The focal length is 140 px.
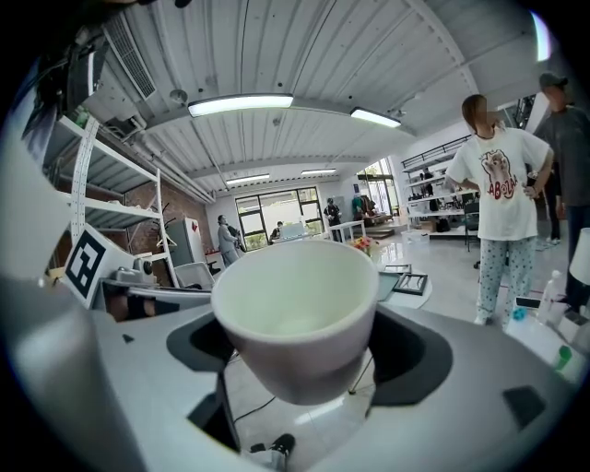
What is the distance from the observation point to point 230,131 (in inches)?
78.76

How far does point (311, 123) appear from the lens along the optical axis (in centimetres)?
226.0

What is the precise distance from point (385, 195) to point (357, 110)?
464.8 centimetres

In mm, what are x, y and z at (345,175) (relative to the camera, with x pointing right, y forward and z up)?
(1828, 5076, 2307)

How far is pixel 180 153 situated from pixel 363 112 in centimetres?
337.7

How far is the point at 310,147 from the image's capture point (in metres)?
3.183

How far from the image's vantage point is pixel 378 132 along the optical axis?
2703 mm

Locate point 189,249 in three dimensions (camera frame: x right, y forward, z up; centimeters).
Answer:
(-172.3, 186.2, -23.8)

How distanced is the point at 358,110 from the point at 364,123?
1.124 meters

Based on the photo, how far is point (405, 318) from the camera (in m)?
0.062

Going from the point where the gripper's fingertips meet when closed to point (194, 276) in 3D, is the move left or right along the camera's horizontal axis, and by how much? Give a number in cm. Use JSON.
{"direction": "left", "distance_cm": 117.9}

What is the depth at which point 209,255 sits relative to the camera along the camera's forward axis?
3.509 metres

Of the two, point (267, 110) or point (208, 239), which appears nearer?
point (267, 110)

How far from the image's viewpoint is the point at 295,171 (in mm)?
4473

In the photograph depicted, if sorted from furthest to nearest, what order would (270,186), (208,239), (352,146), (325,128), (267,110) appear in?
(270,186)
(208,239)
(352,146)
(325,128)
(267,110)

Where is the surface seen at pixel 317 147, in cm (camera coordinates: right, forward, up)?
(49.1, 324.9, 226.7)

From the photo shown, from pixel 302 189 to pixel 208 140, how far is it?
3652mm

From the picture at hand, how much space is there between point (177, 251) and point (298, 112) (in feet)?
9.945

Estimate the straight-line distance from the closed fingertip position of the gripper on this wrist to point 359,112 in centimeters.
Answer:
260.4

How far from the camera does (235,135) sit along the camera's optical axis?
2135mm

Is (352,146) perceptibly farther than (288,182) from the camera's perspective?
No

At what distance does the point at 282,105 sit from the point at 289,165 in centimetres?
223.8

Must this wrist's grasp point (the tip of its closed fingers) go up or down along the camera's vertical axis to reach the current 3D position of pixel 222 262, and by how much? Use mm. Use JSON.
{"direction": "down", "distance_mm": 740}

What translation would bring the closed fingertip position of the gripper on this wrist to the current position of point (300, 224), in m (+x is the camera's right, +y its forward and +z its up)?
(0.036, 2.653, 0.250)

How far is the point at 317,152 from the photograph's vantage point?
3545mm

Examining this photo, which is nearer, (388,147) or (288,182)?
(388,147)

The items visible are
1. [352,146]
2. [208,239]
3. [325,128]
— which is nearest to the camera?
[325,128]
